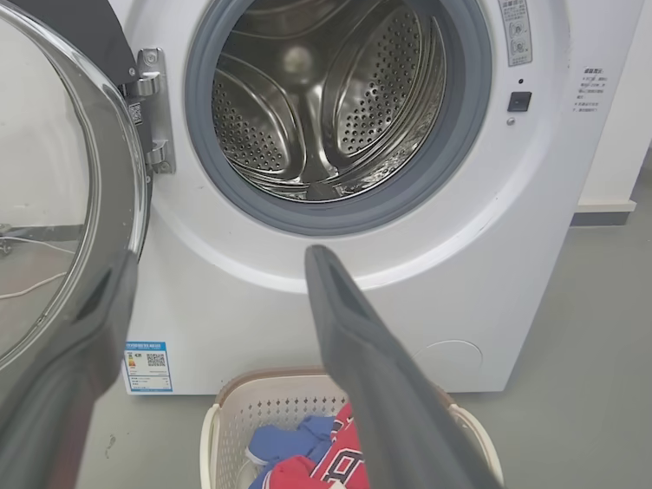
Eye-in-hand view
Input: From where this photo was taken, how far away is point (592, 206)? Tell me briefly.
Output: Maybe 133.7 cm.
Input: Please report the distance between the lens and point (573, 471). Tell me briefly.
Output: Depth: 68.0 cm.
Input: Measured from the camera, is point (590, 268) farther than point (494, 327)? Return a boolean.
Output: true
